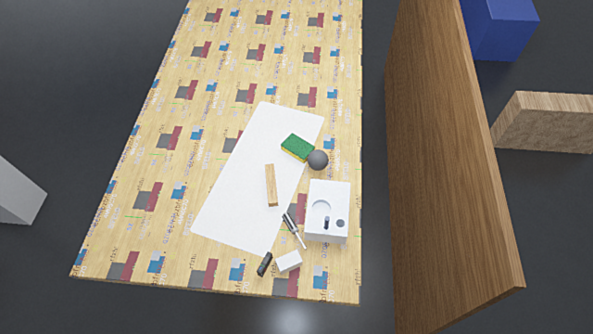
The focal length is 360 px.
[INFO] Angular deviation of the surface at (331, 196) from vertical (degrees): 89
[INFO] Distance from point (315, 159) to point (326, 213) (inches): 7
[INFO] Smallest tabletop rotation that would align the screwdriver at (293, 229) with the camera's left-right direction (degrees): 61
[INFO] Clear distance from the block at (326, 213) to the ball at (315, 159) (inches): 2
